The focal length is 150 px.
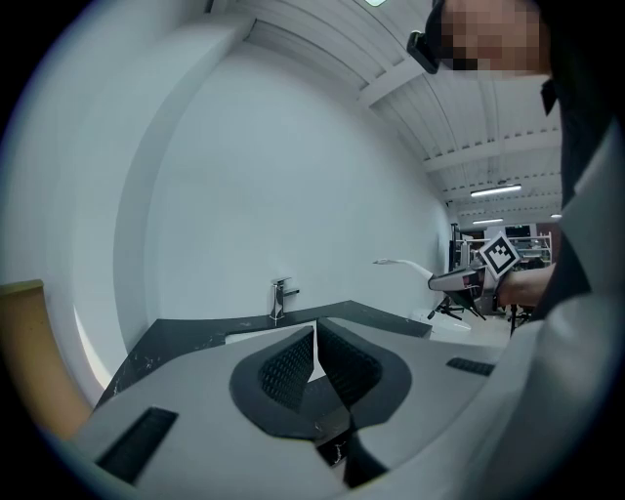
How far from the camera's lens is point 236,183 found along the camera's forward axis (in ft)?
1.62

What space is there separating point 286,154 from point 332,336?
2.424 ft

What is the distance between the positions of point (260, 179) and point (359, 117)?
1.10 meters

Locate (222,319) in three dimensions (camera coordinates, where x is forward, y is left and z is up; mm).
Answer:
(468, 340, -264)

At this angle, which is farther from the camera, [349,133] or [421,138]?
[421,138]

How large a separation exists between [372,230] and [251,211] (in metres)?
0.77

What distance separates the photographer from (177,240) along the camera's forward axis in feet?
1.25

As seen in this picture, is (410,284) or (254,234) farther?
(410,284)

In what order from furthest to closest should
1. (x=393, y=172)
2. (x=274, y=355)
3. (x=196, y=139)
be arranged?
(x=393, y=172) → (x=196, y=139) → (x=274, y=355)

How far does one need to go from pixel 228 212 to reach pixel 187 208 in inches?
5.53

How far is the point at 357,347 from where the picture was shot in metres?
0.07

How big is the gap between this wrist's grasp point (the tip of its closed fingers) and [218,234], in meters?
0.51

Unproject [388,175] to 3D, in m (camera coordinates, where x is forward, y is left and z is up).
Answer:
(1.119, -0.647, 0.643)

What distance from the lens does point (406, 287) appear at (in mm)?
1250

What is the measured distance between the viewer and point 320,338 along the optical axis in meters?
0.10

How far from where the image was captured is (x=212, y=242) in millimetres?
454

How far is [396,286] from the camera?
3.741ft

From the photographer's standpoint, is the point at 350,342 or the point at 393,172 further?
the point at 393,172

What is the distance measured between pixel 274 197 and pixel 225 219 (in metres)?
0.22

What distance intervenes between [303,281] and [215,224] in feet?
1.43

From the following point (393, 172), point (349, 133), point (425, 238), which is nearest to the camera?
point (349, 133)

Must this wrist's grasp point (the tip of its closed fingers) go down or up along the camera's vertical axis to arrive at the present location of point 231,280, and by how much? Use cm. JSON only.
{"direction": "down", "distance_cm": 6.3}

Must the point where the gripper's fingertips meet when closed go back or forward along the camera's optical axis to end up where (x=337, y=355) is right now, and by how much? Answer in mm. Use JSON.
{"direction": "back", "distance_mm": 31}

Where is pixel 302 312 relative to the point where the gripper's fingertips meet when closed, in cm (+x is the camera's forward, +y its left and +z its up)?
(52.5, 5.9, -23.5)

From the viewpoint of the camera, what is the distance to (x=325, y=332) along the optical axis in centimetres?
9.1

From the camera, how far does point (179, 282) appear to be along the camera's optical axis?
38.6 centimetres

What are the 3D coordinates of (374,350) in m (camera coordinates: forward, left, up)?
(0.062, -0.031, -0.050)
